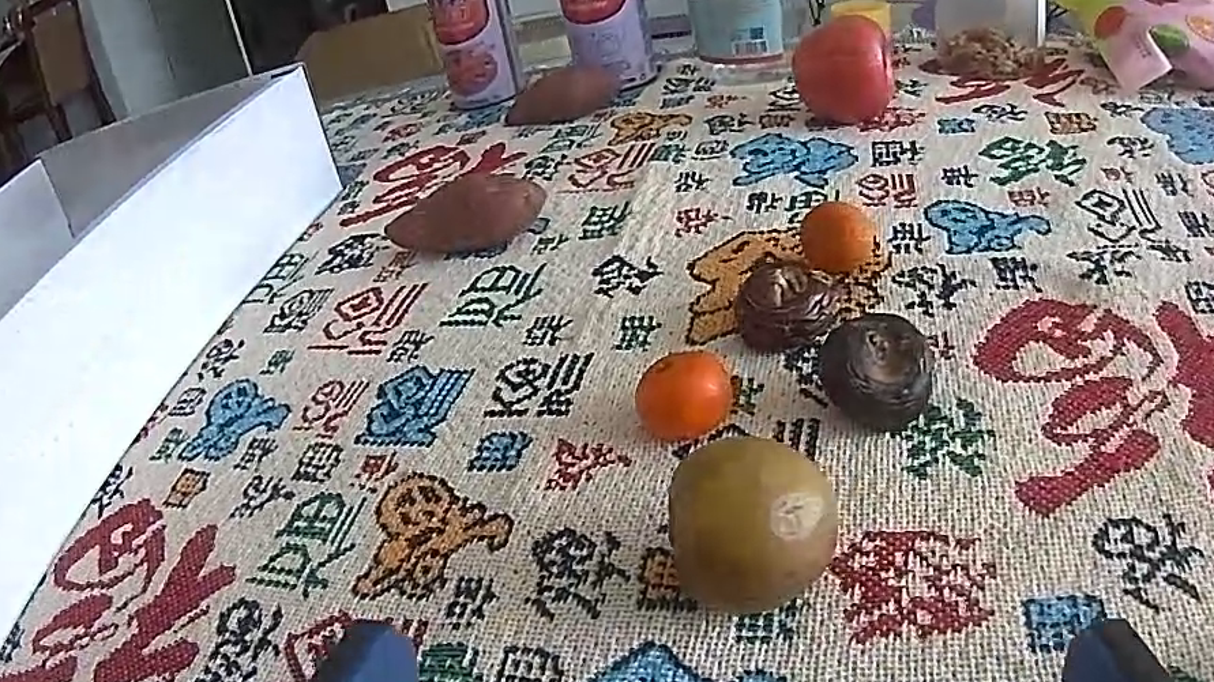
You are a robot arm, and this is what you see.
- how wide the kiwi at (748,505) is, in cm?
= 4.4
